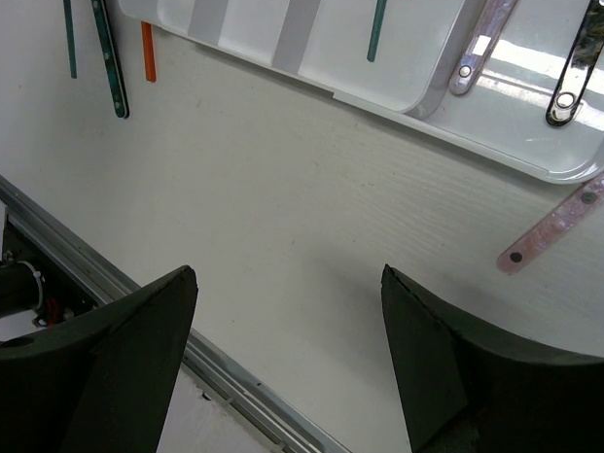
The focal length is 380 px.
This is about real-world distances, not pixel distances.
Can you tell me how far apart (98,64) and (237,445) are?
1.313 feet

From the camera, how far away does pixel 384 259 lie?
0.26 meters

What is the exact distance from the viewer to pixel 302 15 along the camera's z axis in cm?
24.8

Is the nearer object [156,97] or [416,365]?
[416,365]

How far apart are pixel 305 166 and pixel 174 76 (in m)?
0.15

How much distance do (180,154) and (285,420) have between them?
0.25 meters

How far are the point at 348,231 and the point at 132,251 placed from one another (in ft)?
0.82

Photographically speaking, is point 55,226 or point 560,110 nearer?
point 560,110

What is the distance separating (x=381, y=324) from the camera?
0.27m

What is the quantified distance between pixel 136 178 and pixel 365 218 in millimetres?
245

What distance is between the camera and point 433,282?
0.24 m

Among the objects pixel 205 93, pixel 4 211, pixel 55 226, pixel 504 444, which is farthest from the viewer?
pixel 4 211

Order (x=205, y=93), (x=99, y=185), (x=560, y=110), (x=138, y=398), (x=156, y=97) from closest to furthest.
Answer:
1. (x=138, y=398)
2. (x=560, y=110)
3. (x=205, y=93)
4. (x=156, y=97)
5. (x=99, y=185)

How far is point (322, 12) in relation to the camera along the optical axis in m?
0.25

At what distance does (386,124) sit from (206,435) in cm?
33.8

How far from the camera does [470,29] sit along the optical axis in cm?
20.2

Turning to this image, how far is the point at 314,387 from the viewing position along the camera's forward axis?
0.31 m

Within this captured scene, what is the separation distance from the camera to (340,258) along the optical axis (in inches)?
10.88

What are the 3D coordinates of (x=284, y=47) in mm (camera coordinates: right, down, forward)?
(-11, -117, 248)

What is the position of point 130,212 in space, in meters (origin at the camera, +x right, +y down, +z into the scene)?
(-0.177, -0.015, 0.395)

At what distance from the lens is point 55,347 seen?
7.0cm

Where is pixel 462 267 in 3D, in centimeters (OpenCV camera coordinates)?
(9.9, 2.6, 23.4)

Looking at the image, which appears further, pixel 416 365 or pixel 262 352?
pixel 262 352
